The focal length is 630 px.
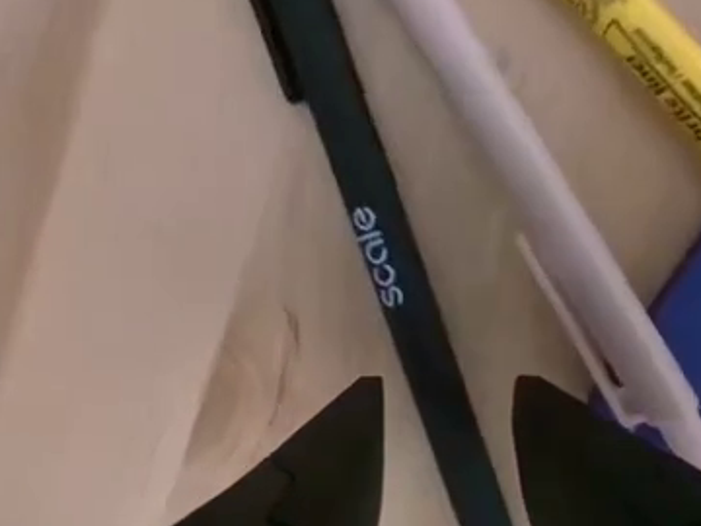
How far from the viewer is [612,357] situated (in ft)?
0.336

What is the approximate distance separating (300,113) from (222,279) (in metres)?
0.034

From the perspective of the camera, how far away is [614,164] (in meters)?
0.106

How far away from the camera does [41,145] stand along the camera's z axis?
0.401 feet

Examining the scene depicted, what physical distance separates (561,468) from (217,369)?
68 mm

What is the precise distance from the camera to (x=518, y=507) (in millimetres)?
117

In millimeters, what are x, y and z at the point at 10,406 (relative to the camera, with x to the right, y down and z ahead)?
(-69, 29, 132)

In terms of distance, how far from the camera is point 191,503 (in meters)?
0.129

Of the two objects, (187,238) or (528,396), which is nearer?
(528,396)

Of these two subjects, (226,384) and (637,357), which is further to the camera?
(226,384)

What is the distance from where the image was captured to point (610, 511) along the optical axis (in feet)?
0.224

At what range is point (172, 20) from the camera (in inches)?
4.51

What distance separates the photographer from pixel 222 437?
12.6 centimetres

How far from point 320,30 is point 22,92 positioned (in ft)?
0.187

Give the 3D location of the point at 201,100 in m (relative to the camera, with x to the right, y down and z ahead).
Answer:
(-0.026, -0.029, 0.116)

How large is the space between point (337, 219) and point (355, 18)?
0.112 feet

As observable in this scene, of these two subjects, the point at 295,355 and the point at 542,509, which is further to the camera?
the point at 295,355

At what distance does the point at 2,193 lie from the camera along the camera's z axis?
125mm

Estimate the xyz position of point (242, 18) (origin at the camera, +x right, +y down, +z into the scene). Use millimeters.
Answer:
(-18, -42, 113)

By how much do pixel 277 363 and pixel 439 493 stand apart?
40 millimetres

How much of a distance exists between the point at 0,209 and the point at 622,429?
4.57 inches
